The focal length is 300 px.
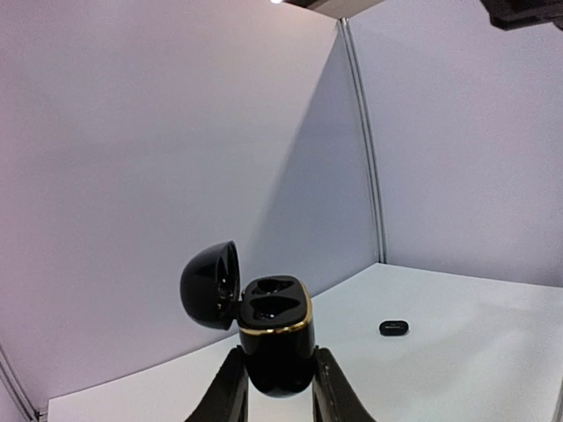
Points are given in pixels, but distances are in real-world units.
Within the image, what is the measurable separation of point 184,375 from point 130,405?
13.8 centimetres

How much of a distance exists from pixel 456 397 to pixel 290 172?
26.60 inches

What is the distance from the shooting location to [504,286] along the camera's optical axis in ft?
2.129

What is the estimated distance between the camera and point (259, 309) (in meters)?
0.090

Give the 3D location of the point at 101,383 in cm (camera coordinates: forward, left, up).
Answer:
(51.5, 40.1, -39.7)

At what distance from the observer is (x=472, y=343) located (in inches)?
19.00

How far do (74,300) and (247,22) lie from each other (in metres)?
0.824

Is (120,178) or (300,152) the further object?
(300,152)

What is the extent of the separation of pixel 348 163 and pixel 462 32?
0.574 meters

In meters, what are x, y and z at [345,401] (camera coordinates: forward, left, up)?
(0.063, -0.016, -0.048)

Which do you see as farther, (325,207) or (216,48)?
(325,207)

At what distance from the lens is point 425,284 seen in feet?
2.630

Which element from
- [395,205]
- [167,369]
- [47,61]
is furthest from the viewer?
[395,205]

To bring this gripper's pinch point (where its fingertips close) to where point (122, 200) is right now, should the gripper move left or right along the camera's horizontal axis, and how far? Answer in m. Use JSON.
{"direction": "left", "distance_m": 0.326}

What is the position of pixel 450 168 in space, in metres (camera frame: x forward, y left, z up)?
(0.815, -0.528, 0.121)

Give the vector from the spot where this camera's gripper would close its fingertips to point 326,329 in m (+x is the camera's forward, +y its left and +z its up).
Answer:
(0.589, -0.115, -0.242)

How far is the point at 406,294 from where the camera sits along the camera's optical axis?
769mm

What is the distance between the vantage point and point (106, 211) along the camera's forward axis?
21.51 inches

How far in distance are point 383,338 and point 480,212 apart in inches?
19.26

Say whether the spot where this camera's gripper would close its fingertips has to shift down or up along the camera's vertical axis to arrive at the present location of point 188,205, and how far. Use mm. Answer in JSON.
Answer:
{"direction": "up", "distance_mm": 58}

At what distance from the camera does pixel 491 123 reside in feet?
2.224

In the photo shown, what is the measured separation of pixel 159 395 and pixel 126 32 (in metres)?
0.786

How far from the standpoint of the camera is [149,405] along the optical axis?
1.496 feet

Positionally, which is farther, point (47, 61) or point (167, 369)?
point (167, 369)

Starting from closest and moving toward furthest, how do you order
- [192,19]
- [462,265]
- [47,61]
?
[47,61]
[192,19]
[462,265]

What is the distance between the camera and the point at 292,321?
0.081 metres

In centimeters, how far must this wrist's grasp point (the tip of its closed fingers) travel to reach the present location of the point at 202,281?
3.9
